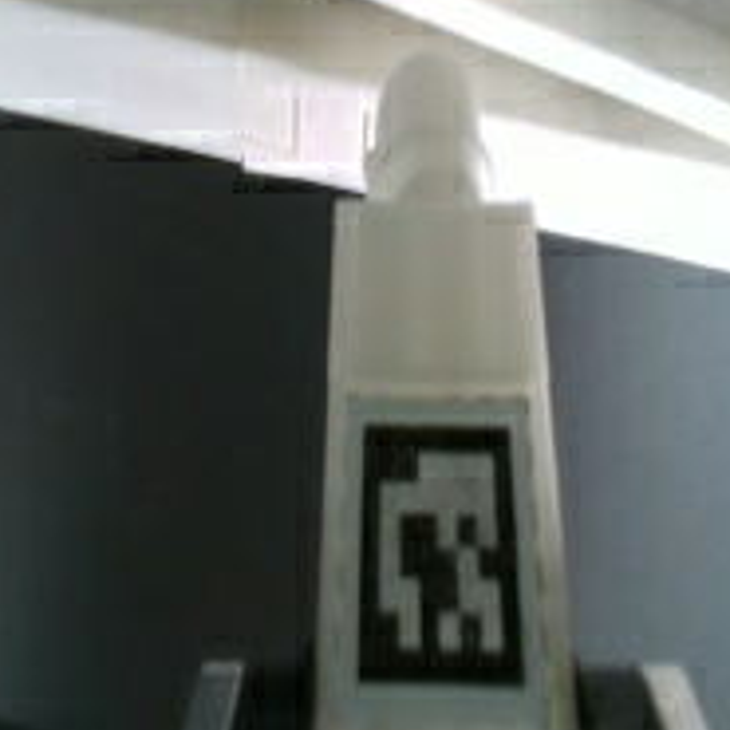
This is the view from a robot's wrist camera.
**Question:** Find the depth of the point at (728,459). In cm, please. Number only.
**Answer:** 26.9

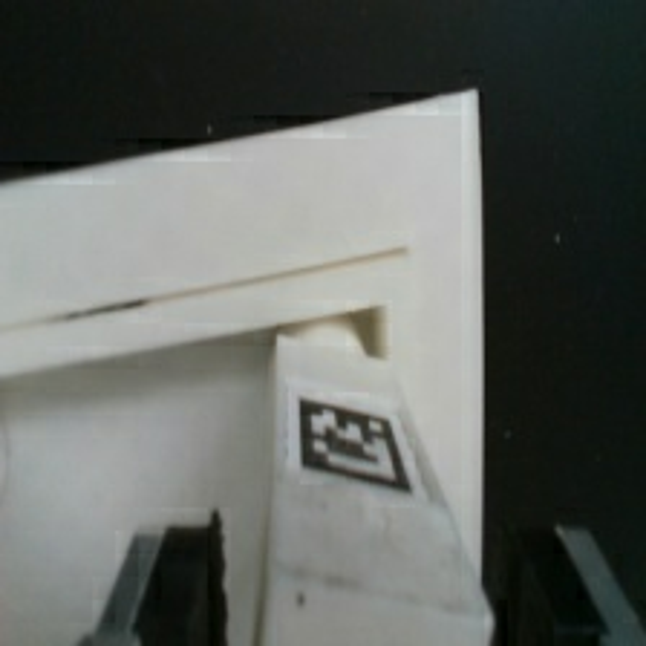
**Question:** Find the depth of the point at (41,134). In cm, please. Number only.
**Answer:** 13.7

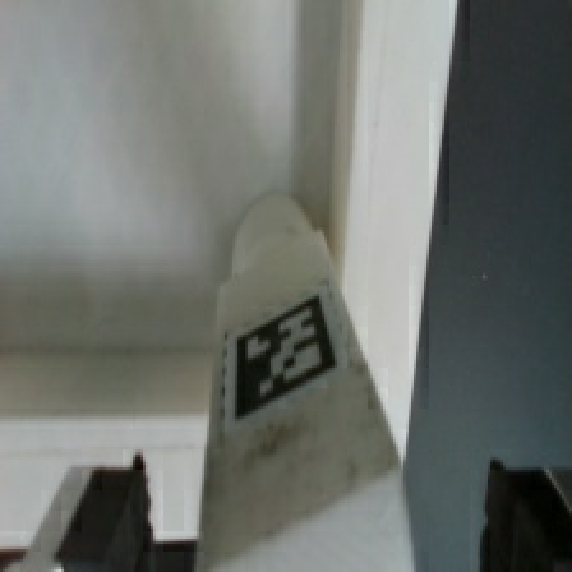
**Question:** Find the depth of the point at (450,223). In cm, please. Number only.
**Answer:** 16.3

